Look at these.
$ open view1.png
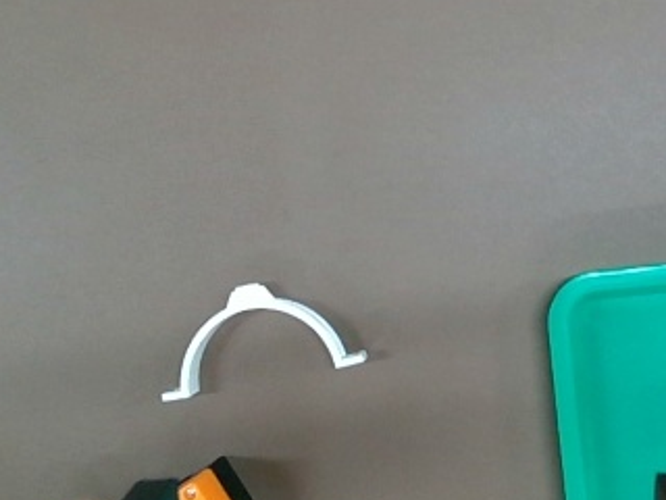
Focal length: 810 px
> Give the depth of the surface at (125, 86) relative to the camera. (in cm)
about 63.6 cm
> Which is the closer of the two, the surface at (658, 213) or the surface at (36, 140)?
the surface at (658, 213)
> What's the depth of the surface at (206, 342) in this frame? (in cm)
about 63.2 cm
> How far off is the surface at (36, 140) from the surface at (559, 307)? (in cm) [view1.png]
about 41.2 cm
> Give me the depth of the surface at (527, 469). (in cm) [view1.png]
about 58.8 cm
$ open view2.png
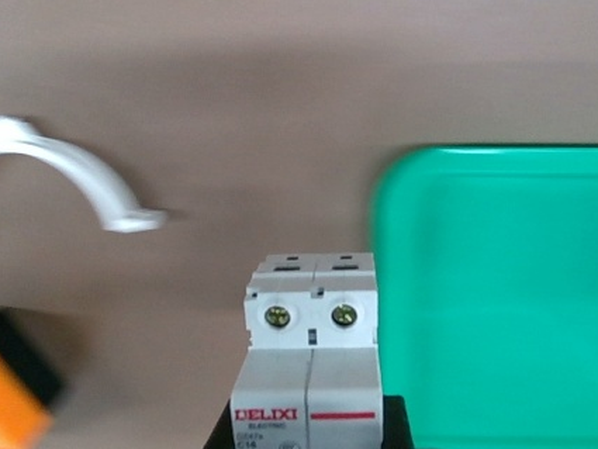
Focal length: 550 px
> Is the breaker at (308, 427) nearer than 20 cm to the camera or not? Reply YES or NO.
YES
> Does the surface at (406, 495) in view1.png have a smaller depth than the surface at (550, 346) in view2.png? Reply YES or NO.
NO
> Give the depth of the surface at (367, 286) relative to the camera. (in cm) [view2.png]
about 15.4 cm
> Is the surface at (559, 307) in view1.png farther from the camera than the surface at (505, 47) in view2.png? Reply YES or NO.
YES
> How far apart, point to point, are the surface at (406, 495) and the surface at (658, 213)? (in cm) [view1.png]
about 27.9 cm
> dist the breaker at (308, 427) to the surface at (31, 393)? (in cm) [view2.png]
about 30.4 cm
